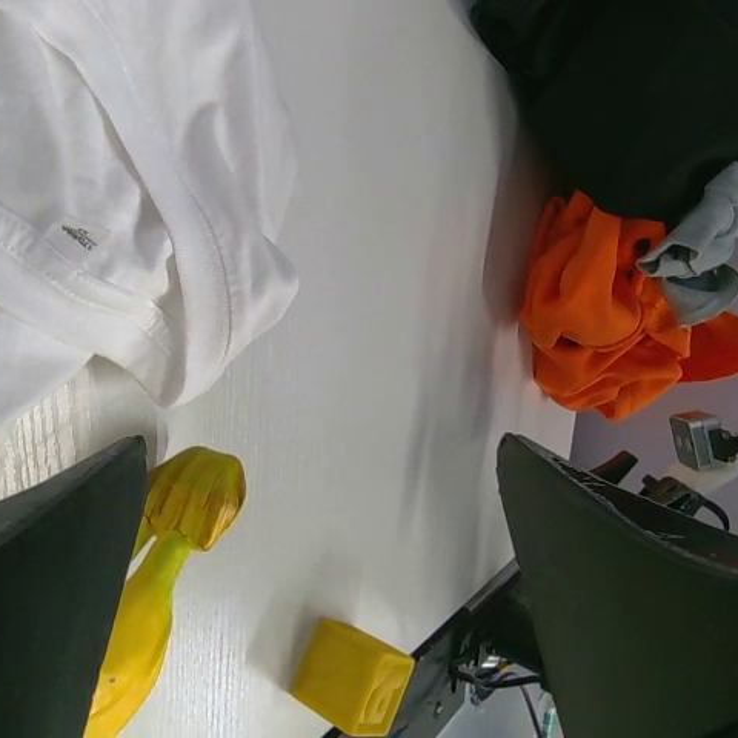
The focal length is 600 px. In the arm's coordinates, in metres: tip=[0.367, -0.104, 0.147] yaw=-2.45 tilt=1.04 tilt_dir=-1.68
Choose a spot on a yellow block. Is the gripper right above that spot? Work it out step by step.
Yellow block: at (351, 677)
Going straight down, the gripper lands at: (56, 369)
Gap right in the image: about 0.155 m
Gap up in the image: about -0.230 m
Image right, in the arm's axes = (cos(yaw), sin(yaw)) = (cos(-2.45), sin(-2.45)) = (-0.770, -0.638)
Image up, in the arm's axes = (-sin(yaw), cos(yaw)) = (0.638, -0.770)
Move = gap right * image right + gap up * image up = 0.155 * (-0.770, -0.638) + (-0.230) * (0.638, -0.770) = (-0.266, 0.078) m
Target = tip + move = (0.367, -0.104) + (-0.266, 0.078) = (0.101, -0.026) m
Length of the move = sqrt((-0.266)^2 + 0.078^2) = 0.277 m
Lined up (within 0.02 m)? 0.277 >= 0.02, so no
